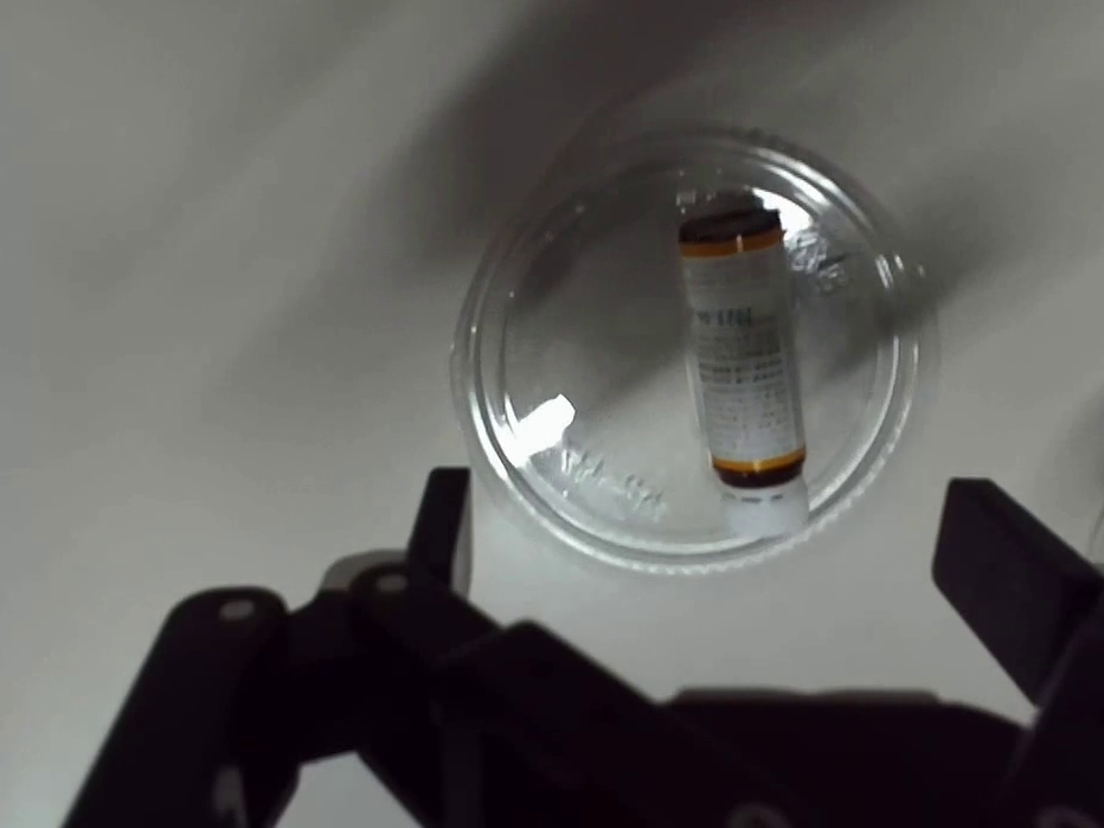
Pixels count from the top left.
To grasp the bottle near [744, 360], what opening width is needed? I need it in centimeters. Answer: Maybe 2.6 centimeters.
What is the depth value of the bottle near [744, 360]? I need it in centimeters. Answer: The bottle near [744, 360] sits about 20.8 centimeters away.
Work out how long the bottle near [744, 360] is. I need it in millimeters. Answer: My estimate is 89 millimeters.
